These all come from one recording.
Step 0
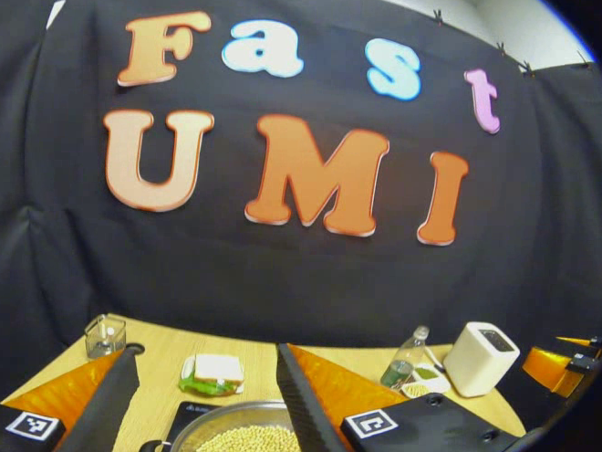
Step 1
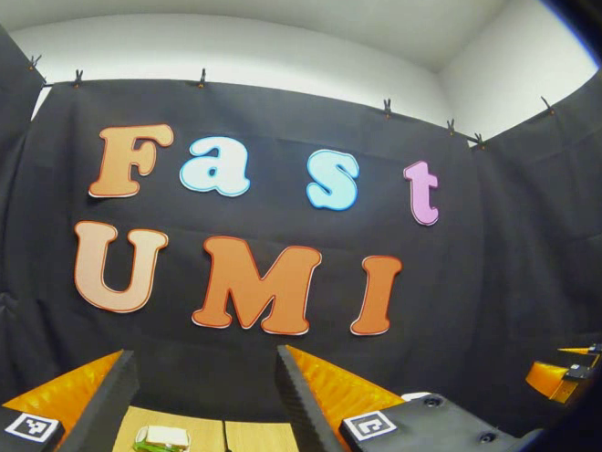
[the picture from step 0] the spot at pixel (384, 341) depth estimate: 827 mm
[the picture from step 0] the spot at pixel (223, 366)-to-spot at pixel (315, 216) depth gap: 152 mm
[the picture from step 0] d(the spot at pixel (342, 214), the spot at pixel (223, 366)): 500 mm
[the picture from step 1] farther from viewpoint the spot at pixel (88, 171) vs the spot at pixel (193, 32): The spot at pixel (193, 32)
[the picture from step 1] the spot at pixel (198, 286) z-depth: 745 mm
